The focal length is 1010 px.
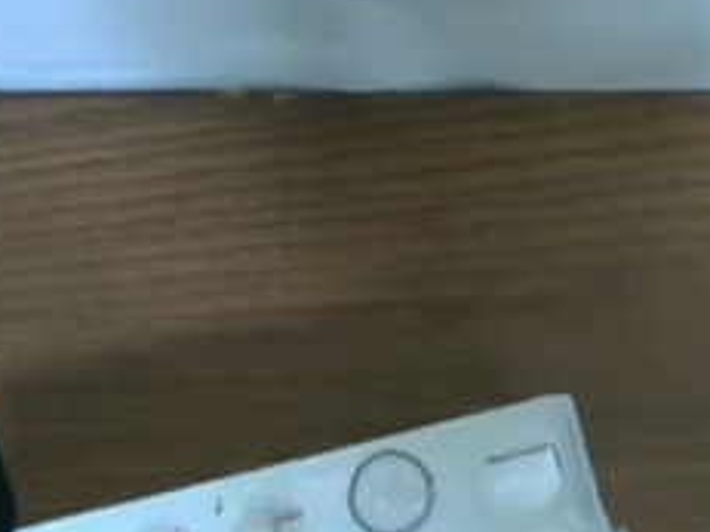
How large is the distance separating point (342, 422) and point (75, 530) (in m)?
0.109

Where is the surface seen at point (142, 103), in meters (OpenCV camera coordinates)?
(-0.077, -0.061, 0.380)

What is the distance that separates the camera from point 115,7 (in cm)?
34.3

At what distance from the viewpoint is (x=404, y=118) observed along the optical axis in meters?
0.367

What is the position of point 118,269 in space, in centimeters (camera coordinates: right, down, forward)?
(-8.0, 0.0, 36.2)

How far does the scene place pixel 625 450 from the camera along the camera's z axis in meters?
0.324

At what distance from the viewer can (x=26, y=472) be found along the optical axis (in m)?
0.344

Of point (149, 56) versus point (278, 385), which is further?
point (149, 56)

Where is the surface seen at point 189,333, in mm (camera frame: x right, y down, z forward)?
(-54, 22, 351)

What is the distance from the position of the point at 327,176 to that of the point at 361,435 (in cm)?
9.2

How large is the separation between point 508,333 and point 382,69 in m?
0.105

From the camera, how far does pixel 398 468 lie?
0.241m

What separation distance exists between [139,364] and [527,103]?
0.532 feet

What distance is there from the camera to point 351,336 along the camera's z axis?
34.4 centimetres

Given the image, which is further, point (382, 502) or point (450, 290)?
point (450, 290)

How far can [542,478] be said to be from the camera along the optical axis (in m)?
0.239

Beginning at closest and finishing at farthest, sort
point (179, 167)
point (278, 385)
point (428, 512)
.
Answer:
point (428, 512) → point (278, 385) → point (179, 167)

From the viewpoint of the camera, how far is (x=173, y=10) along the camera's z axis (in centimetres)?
34.3

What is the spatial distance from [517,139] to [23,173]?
0.584 feet

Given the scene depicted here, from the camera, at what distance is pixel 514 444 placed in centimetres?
24.2

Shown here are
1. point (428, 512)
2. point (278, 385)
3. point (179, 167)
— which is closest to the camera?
point (428, 512)

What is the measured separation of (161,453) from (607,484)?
143 millimetres

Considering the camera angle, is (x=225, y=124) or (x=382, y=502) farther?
(x=225, y=124)
